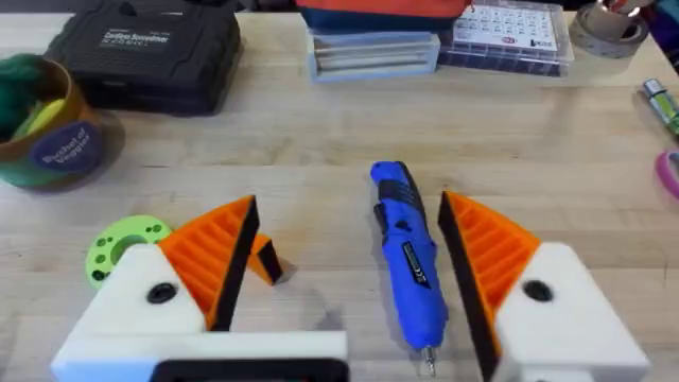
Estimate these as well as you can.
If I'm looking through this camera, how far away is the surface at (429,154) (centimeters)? Approximately 49.8 cm.
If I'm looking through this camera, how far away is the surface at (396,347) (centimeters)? Approximately 37.6 cm.
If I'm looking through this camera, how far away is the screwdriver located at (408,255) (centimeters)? Approximately 38.0 cm.
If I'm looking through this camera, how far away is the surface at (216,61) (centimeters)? Approximately 52.2 cm.
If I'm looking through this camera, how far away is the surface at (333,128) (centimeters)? Approximately 51.9 cm.
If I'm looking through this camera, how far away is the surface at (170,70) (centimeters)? Approximately 48.9 cm.
